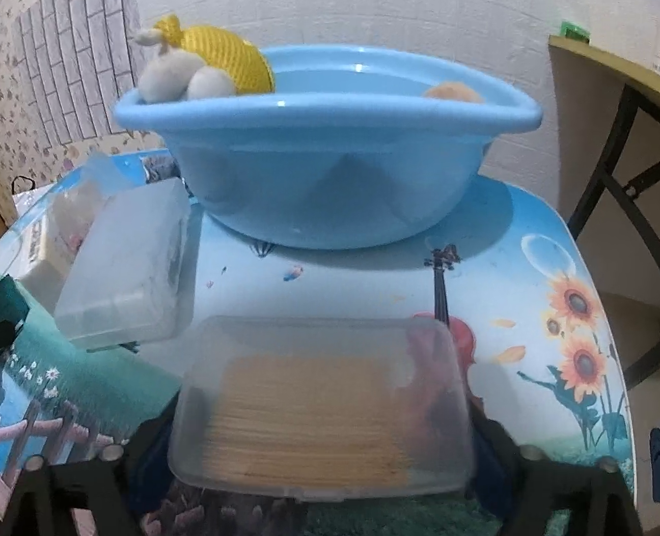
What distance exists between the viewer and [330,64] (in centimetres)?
25.4

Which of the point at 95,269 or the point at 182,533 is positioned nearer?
the point at 182,533

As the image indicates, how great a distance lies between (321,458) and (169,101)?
0.483 ft

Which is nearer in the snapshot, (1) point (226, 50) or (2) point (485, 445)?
(2) point (485, 445)

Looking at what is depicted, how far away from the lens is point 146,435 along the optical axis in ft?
0.236

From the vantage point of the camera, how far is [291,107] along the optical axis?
0.254 ft

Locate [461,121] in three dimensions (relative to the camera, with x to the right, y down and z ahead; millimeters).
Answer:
(41, -46, 83)

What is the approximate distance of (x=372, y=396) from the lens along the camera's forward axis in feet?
0.292

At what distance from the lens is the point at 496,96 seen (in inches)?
6.43

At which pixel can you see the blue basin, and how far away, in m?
(325, 160), 0.108 m

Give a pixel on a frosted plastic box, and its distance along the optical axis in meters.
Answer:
[132, 272], 0.120 meters

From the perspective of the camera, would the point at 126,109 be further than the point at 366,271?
No

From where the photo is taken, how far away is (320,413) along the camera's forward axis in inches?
3.36

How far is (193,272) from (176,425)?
0.329ft

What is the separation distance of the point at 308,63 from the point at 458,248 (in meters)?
0.220

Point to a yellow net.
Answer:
[237,58]

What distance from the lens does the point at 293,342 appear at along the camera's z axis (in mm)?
103

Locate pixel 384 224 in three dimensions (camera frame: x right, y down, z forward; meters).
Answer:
(0.026, -0.021, 0.148)

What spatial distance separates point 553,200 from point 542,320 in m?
0.692

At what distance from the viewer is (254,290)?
0.508 feet
